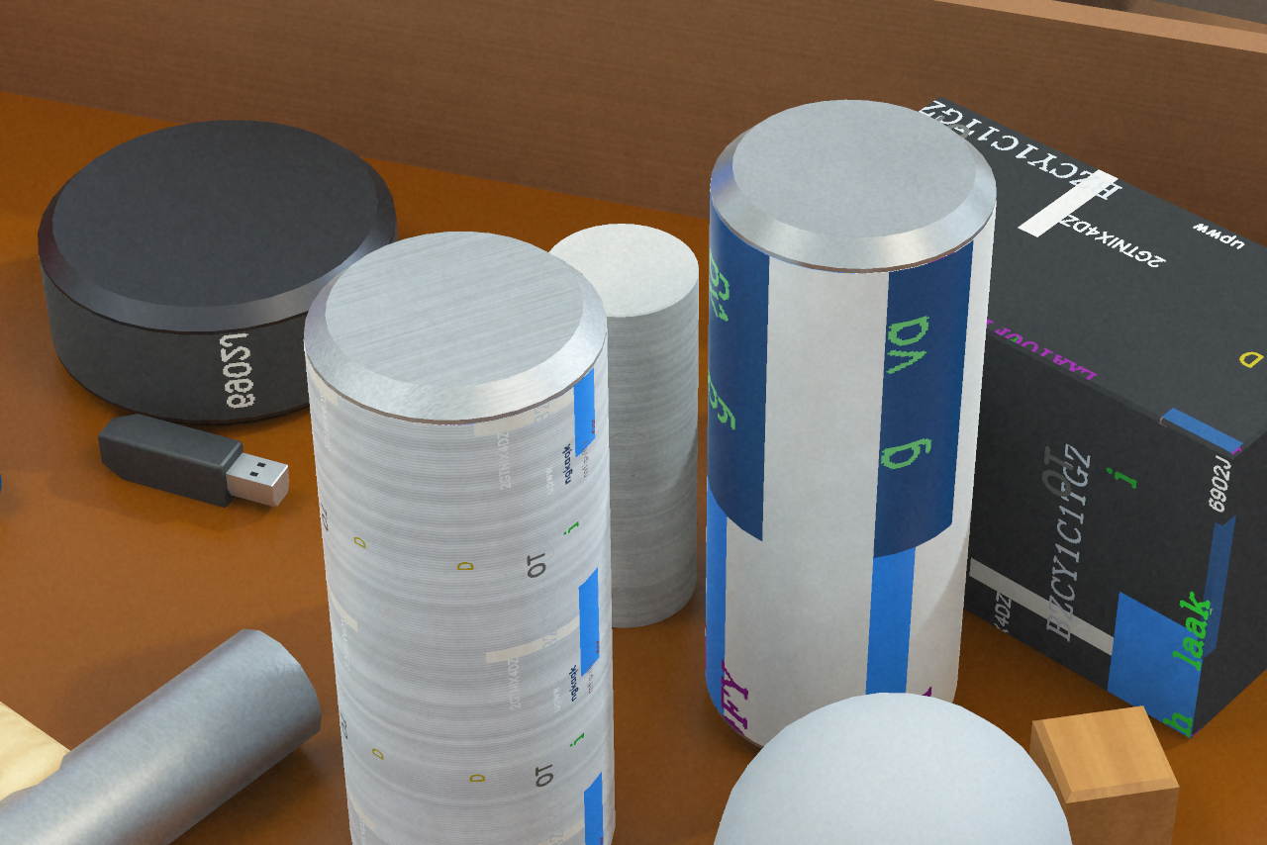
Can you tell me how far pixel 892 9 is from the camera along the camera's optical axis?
731mm

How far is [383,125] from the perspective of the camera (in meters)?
0.80

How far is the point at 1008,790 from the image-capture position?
546mm

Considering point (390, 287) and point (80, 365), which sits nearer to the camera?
point (390, 287)

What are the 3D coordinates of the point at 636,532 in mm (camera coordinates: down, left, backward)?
(23, -1, -651)

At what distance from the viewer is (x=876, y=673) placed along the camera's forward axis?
615mm

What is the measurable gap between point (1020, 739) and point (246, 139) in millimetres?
249

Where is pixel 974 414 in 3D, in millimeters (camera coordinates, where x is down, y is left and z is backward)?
(-2, -66, -593)

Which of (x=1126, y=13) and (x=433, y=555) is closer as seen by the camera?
(x=433, y=555)

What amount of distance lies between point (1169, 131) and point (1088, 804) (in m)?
0.20

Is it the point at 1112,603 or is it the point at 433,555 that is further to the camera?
the point at 1112,603

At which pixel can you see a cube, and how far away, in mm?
[1109,777], 600 mm

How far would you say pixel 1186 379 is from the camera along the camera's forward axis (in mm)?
610

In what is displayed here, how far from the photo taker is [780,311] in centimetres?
56.1

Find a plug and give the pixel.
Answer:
[189,462]

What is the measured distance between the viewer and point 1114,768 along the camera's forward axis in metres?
0.60

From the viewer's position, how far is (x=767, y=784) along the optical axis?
55.3cm

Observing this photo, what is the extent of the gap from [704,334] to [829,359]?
0.19 metres

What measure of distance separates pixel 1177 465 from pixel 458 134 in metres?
0.26
